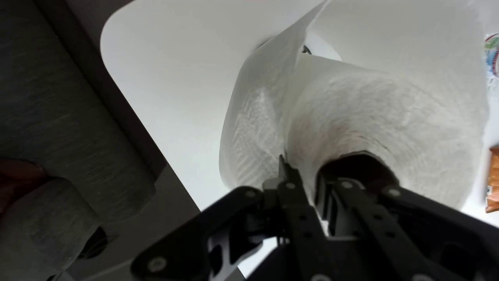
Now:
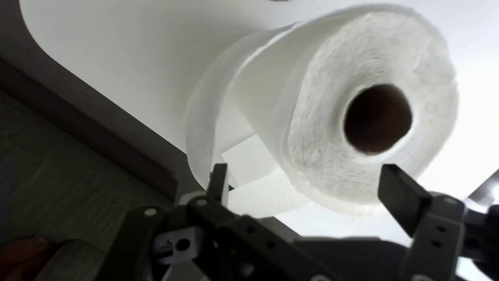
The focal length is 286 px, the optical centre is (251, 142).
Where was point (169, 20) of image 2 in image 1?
[197, 80]
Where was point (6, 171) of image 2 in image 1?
[37, 108]
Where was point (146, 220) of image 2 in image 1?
on the gripper
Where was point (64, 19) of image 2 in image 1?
[127, 53]
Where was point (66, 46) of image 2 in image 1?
[121, 70]
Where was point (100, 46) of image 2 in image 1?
[143, 78]
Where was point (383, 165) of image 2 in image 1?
moved
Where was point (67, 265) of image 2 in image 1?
[51, 197]
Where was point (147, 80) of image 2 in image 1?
[165, 111]
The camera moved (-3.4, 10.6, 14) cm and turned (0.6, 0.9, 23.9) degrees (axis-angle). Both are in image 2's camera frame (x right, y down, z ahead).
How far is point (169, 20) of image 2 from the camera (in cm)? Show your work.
Same point in image 1: (197, 80)
Lens distortion: small
With the camera's turn undone = (197, 80) rotated by (-0.6, -0.9, -23.9) degrees = (173, 111)
Disparity in y = 111 - 20 = 91 px
Pixels from centre = 111 - 142 = -31 px
Depth = (focal length · move down - pixels from centre · move ahead) / disparity = (286 · 10.6 - (-31) · 14) / 91 = (3031.6 - (-434)) / 91 = 3465.6 / 91 = 38.1 cm
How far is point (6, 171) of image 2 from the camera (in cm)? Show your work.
Same point in image 1: (37, 108)
Lens distortion: small
With the camera's turn undone = (37, 108) rotated by (-0.6, -0.9, -23.9) degrees = (35, 202)
Disparity in y = 202 - 171 = 31 px
Pixels from centre = 202 - 142 = 60 px
Depth = (focal length · move down - pixels from centre · move ahead) / disparity = (286 · 10.6 - 60 · 14) / 31 = (3031.6 - 840) / 31 = 2191.6 / 31 = 70.7 cm
